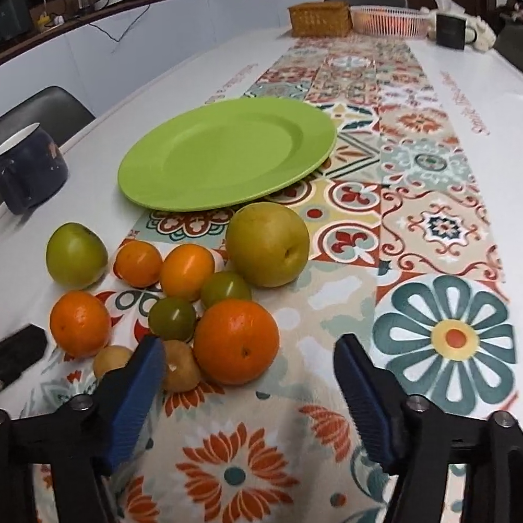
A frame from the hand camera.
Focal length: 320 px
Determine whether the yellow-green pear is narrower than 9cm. Yep.
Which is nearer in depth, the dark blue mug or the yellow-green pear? The yellow-green pear.
